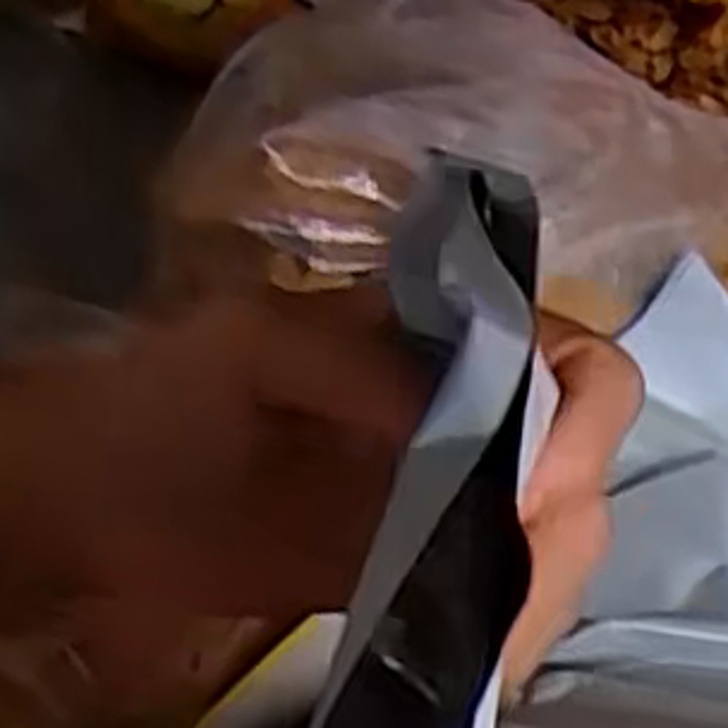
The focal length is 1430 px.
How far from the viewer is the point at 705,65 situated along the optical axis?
53.64 inches

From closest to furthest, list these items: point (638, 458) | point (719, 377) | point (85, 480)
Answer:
point (85, 480)
point (638, 458)
point (719, 377)

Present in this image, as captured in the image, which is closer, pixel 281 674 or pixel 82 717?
pixel 82 717

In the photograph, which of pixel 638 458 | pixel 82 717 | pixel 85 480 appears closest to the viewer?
pixel 85 480

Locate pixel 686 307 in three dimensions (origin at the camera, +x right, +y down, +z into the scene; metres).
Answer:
(0.242, -0.043, 1.079)

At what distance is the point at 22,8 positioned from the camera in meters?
1.634

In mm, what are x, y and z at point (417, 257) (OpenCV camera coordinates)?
(9, -18, 244)

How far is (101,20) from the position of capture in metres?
1.598

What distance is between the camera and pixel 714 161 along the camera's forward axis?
44.40 inches

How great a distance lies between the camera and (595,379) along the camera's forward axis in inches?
9.68

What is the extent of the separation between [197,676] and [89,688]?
0.216 ft

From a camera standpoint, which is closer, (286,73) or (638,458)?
(638,458)

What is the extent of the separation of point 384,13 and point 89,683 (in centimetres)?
64.0

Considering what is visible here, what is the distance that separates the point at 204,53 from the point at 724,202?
0.608m

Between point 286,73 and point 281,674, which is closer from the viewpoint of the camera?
point 281,674

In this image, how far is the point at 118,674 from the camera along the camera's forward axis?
0.779m

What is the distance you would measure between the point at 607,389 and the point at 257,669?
62.8cm

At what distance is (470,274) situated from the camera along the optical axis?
0.723 ft

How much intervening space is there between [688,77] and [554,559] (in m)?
1.207

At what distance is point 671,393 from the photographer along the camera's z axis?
3.436 ft

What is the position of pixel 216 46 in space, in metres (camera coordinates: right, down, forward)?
(-0.152, -0.329, 1.465)

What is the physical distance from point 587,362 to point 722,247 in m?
0.950

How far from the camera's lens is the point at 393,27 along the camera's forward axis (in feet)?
3.882
